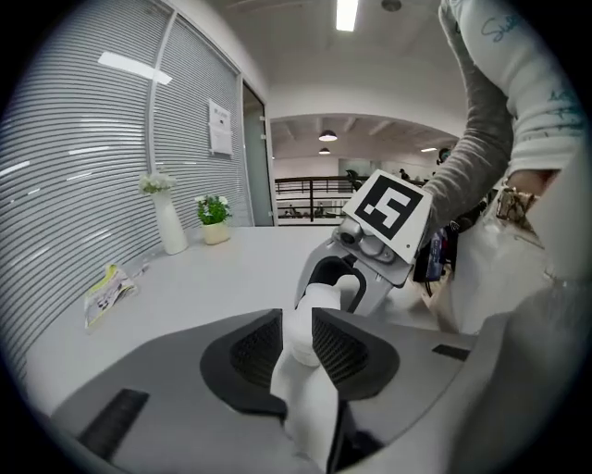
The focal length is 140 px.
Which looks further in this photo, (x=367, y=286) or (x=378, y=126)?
(x=378, y=126)

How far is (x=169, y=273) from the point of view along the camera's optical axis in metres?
0.32

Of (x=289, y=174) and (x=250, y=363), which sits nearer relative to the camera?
(x=250, y=363)

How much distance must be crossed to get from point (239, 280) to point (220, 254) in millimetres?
173

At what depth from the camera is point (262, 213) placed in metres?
2.63

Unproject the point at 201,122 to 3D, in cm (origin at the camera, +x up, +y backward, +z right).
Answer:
(88.9, -76.5, -74.5)

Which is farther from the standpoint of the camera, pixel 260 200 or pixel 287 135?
pixel 287 135

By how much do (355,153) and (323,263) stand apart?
533.5 centimetres

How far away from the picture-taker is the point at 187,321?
192mm

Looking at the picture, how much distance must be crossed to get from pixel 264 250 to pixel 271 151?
2445mm

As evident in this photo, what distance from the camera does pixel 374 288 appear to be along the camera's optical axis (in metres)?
0.13

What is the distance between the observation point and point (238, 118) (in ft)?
4.02

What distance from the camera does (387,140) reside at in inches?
149.72

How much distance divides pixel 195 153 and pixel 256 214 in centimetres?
181.7

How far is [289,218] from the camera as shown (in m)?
3.65

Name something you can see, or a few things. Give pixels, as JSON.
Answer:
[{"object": "lid", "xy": [316, 304]}]

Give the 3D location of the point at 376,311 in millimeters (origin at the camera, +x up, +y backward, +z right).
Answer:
(-124, -196, 132)

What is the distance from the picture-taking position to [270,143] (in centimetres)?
219.4
